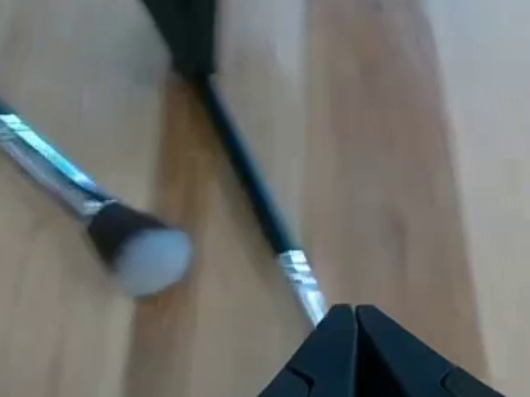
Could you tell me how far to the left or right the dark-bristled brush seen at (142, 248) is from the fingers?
52 mm to the left.
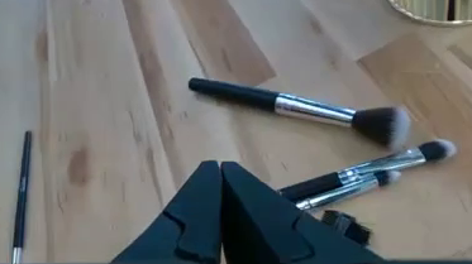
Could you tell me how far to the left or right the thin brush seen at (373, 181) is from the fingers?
81 mm to the right.
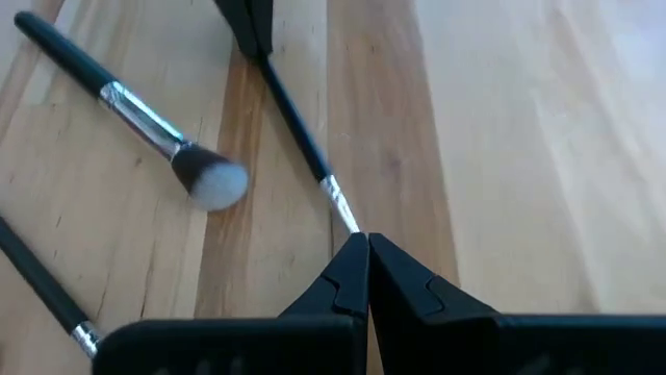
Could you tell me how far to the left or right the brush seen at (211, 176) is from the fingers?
55 mm to the left.
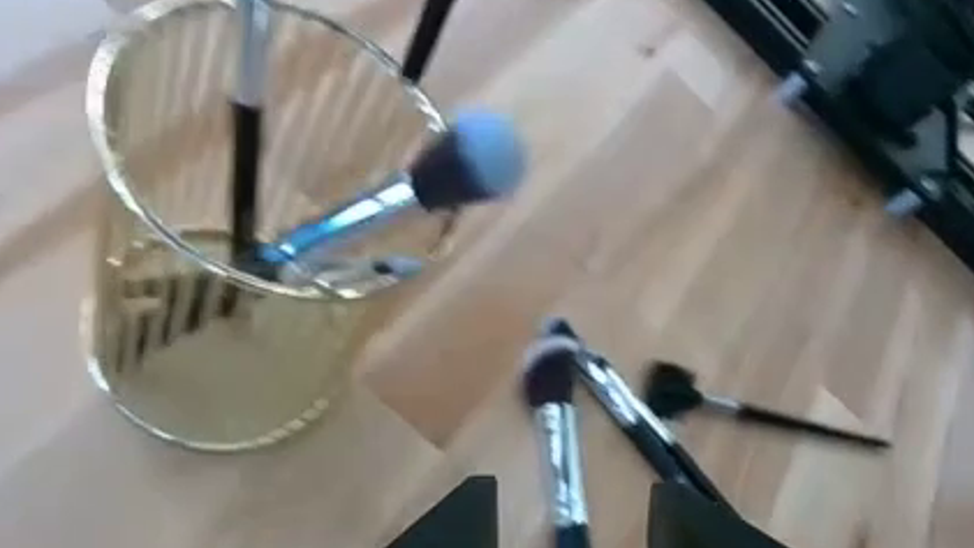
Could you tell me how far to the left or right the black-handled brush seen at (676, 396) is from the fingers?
57 mm to the right.
